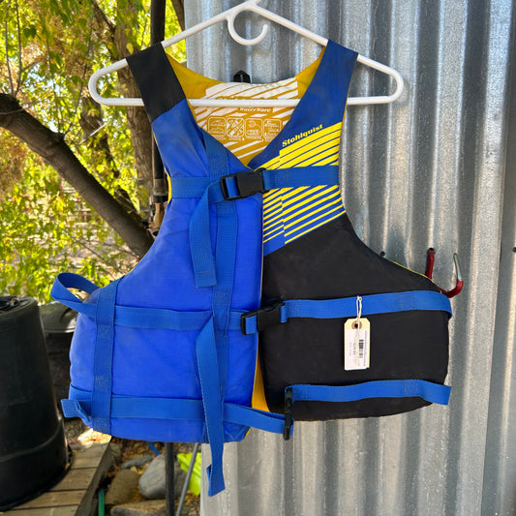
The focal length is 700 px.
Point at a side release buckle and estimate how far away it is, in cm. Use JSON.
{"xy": [242, 184], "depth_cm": 89.5}
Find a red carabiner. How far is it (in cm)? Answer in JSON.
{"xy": [457, 272], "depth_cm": 100.3}
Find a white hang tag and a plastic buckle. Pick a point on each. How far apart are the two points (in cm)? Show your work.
White hang tag: at (356, 344), depth ≈ 92.1 cm
Plastic buckle: at (288, 413), depth ≈ 89.3 cm
Offset in the image plane ≈ 12.5 cm
Depth offset = 92.1 − 89.3 = 2.8 cm
Distance = √(offset in the image plane² + depth offset²) = √(12.5² + 2.8²) = 12.8 cm
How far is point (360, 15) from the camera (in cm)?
100.2
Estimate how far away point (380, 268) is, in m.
0.925
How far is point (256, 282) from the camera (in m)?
0.904
